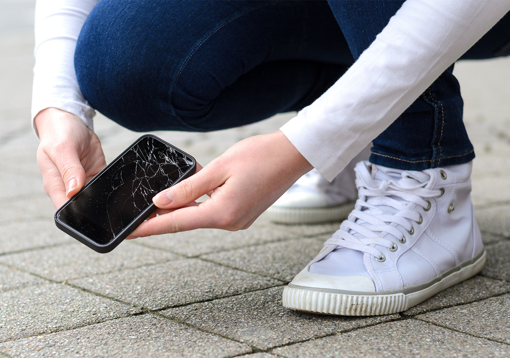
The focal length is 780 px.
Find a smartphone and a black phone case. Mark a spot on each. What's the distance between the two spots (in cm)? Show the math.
Smartphone: pixel (124, 193), depth ≈ 80.3 cm
Black phone case: pixel (132, 223), depth ≈ 76.1 cm
Difference in the image plane ≈ 3.2 cm
Depth difference = 80.3 - 76.1 = 4.2 cm
Straight-line distance = sqrt(difference in the image plane^2 + depth difference^2) = sqrt(3.2^2 + 4.2^2) = 5.3 cm
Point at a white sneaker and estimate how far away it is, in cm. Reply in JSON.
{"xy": [394, 244], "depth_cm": 82.3}
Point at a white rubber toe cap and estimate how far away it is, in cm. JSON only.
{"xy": [333, 282], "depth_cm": 78.2}
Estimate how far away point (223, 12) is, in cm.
96.0
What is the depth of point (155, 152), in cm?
83.3
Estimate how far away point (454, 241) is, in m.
0.871
